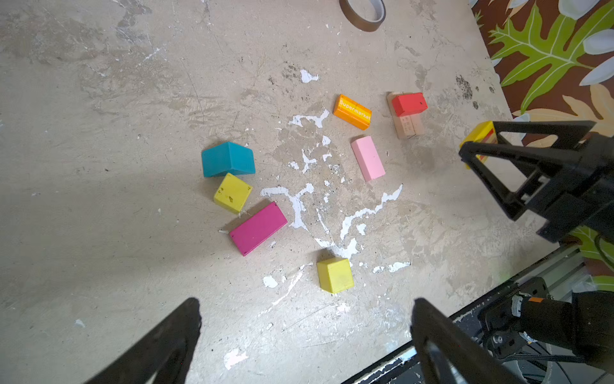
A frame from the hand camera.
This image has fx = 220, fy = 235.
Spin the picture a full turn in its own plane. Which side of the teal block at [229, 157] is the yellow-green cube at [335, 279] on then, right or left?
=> Right
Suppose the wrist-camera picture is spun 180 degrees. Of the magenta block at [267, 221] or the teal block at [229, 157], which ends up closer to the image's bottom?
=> The teal block
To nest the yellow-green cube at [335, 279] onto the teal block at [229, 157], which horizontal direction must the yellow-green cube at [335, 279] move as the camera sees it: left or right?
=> Left
